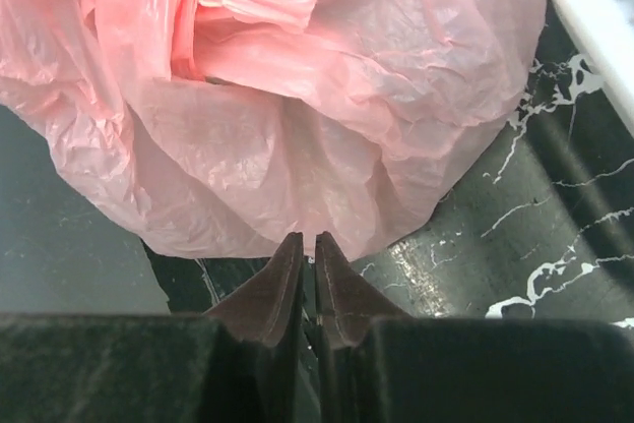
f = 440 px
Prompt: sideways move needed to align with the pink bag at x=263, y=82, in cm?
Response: Left by 1.4cm.

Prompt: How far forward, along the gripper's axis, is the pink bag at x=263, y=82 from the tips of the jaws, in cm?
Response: 3.6cm.

